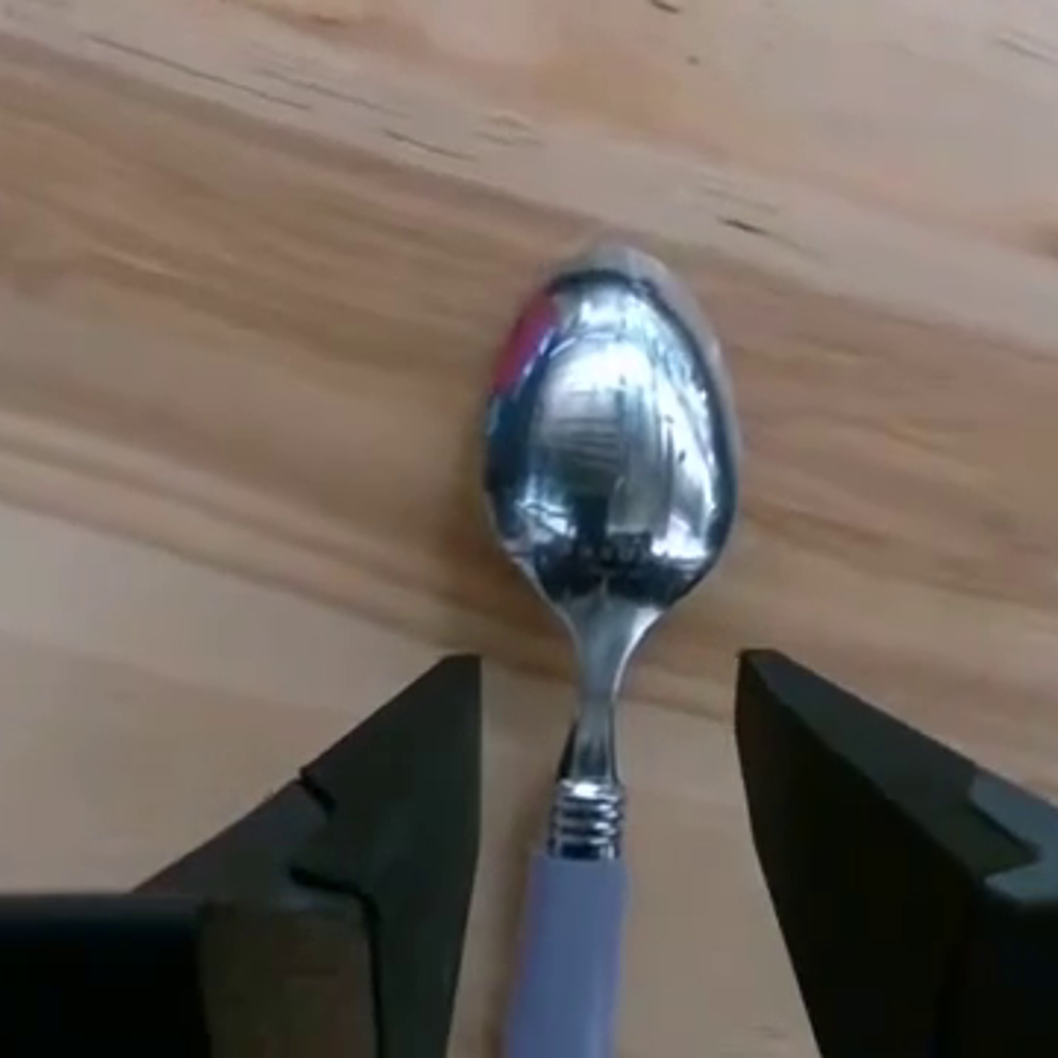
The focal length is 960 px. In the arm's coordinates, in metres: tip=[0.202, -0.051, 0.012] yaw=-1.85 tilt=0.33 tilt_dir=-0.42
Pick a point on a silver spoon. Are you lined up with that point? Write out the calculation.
Silver spoon: pixel (603, 442)
Where the gripper would land: (599, 664)
Offset right in the image ≈ 0.000 m
Offset up in the image ≈ 0.029 m
Image right, in the arm's axes = (cos(yaw), sin(yaw)) = (cos(-1.85), sin(-1.85)) = (-0.276, -0.961)
Image up, in the arm's axes = (-sin(yaw), cos(yaw)) = (0.961, -0.276)
Move = offset right × image right + offset up × image up = 0.000 × (-0.276, -0.961) + 0.029 × (0.961, -0.276) = (0.028, -0.008) m
New position = tip + move = (0.202, -0.051) + (0.028, -0.008) = (0.230, -0.059) m
Length of the move = √(0.028² + (-0.008)²) = 0.029 m
Lined up (within 0.02 m)? 0.029 ≥ 0.02, so no
